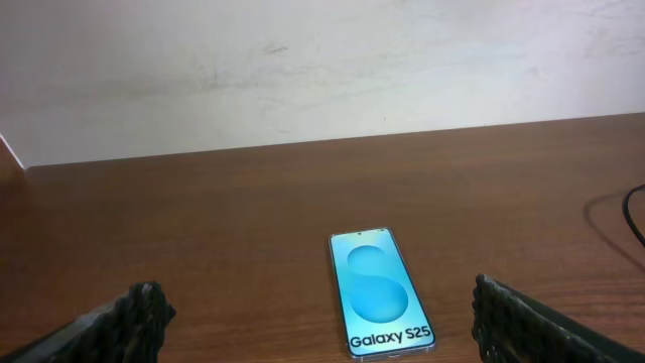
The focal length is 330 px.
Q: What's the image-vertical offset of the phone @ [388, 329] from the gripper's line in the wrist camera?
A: A correction of 6.0 inches down.
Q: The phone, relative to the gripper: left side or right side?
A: Looks like right.
